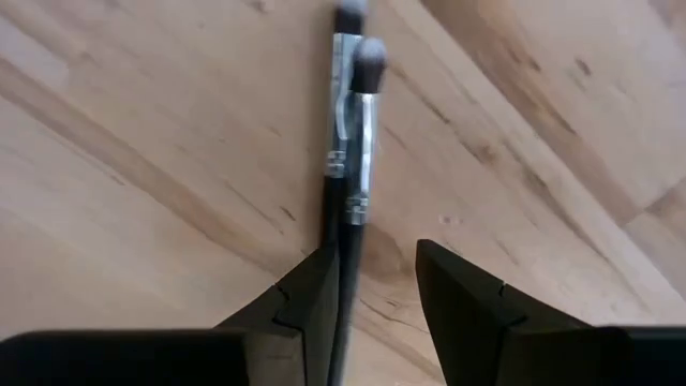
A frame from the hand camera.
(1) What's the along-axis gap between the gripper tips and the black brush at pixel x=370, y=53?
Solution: The black brush at pixel x=370, y=53 is 0.7 cm ahead.
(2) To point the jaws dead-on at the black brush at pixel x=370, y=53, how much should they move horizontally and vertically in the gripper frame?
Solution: It's 0.5 cm to the left and 5.8 cm up in the gripper's frame.
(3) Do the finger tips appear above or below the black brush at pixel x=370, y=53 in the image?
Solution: The finger tips appear below the black brush at pixel x=370, y=53 in the image.
